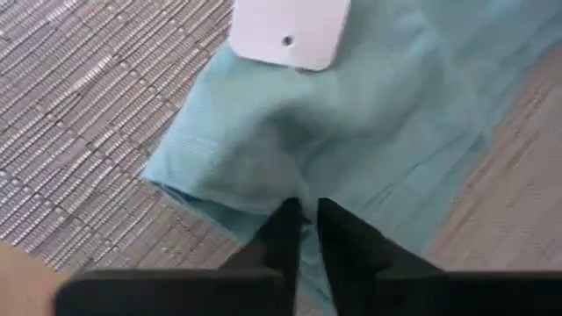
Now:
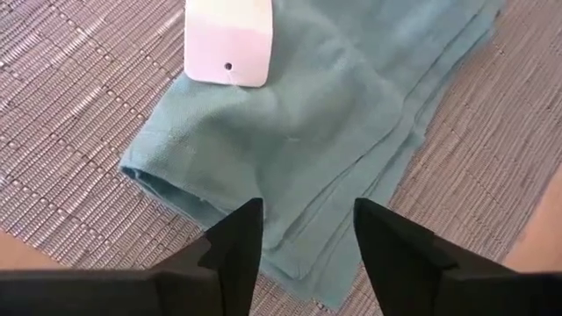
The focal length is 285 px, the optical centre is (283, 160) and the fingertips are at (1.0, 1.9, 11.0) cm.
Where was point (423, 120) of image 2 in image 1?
[493, 120]
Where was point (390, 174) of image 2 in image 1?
[451, 181]
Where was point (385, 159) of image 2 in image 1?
[446, 164]
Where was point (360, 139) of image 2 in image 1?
[425, 140]
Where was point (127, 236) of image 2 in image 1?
[140, 242]
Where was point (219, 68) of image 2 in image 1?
[275, 43]
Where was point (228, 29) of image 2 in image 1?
out of view
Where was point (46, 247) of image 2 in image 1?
[42, 253]
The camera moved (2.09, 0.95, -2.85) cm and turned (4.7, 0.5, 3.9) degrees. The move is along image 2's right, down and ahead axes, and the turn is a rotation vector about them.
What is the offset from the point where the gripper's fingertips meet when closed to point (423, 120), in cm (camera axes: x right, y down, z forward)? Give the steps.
Match in image 1: (493, 120)
Lens distortion: small
Without the rotation = (493, 120) rotated by (-4.7, -0.5, -3.9) degrees = (485, 130)
Disparity in x = 485 − 423 = 62 px
Pixels from centre = 485 − 283 = 202 px
Depth = (focal length × move right − pixels from centre × move ahead) ÷ disparity = (285 × 2.09 − 202 × (-2.85)) ÷ 62 = (595.65 − (-575.7)) ÷ 62 = 1171.35 ÷ 62 = 18.9 cm
Right of the camera = (x − centre x) × depth ÷ focal length = (423 − 283) × 18.9 ÷ 285 = 9.3 cm
Down from the camera = (y − centre y) × depth ÷ focal length = (120 − 160) × 18.9 ÷ 285 = -2.7 cm
Offset = (right, down, depth) − fingertips = (9.3, -2.7, 18.9) − (1.0, 1.9, 11.0) = (8.3, -4.6, 7.9) cm
Is that point where the fingertips would close? no
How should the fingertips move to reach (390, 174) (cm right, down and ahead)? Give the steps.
Match in image 1: (451, 181)
Lens distortion: small
Without the rotation = (451, 181) rotated by (-4.7, -0.5, -3.9) degrees = (451, 193)
Disparity in x = 451 − 390 = 61 px
Pixels from centre = 451 − 283 = 168 px
Depth = (focal length × move right − pixels from centre × move ahead) ÷ disparity = (285 × 2.09 − 168 × (-2.85)) ÷ 61 = (595.65 − (-478.8)) ÷ 61 = 1074.45 ÷ 61 = 17.6 cm
Right of the camera = (x − centre x) × depth ÷ focal length = (390 − 283) × 17.6 ÷ 285 = 6.6 cm
Down from the camera = (y − centre y) × depth ÷ focal length = (174 − 160) × 17.6 ÷ 285 = 0.9 cm
Offset = (right, down, depth) − fingertips = (6.6, 0.9, 17.6) − (1.0, 1.9, 11.0) = (5.6, -1.0, 6.6) cm
Is that point where the fingertips would close? no
